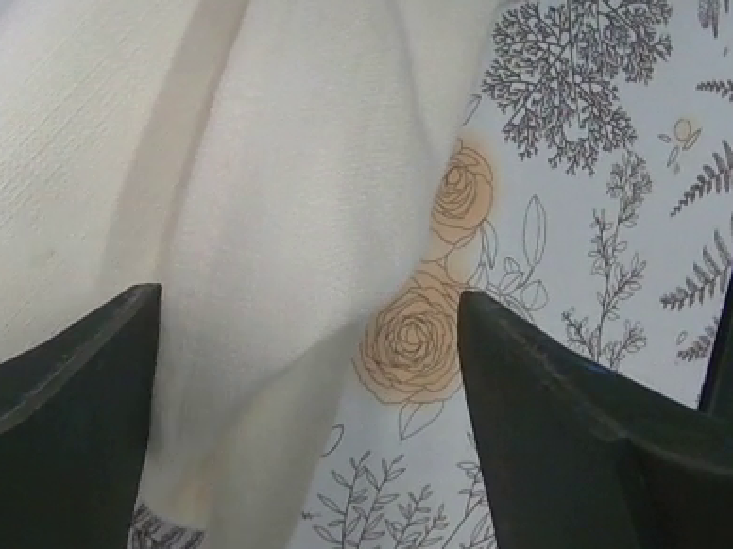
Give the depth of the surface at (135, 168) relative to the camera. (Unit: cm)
15.9 centimetres

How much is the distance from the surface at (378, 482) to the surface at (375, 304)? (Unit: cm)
6.1 centimetres

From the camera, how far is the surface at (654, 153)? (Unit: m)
0.240 metres

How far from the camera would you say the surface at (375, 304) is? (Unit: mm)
168 millimetres

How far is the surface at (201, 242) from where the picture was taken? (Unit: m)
0.153 metres

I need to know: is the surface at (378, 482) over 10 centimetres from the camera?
yes

